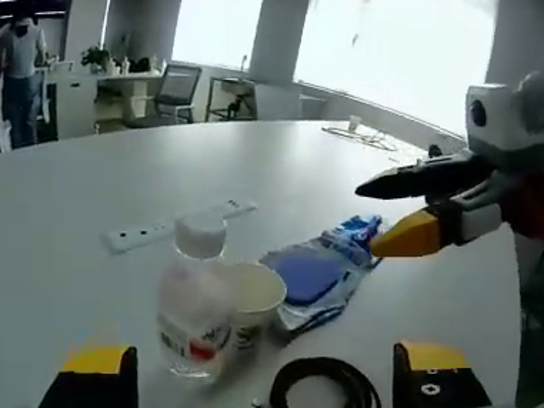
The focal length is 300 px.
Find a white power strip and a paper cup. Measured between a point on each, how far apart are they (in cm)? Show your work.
White power strip: pixel (122, 240), depth ~ 41.9 cm
Paper cup: pixel (254, 287), depth ~ 28.9 cm
Gap in the image plane ~ 20.9 cm
Depth gap = 41.9 - 28.9 = 13.0 cm
Total distance = sqrt(gap in the image plane**2 + depth gap**2) = sqrt(20.9**2 + 13.0**2) = 24.6 cm
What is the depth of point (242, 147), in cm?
93.6
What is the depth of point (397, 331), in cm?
35.8
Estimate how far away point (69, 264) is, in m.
0.35
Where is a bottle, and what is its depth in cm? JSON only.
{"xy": [194, 301], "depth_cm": 18.8}
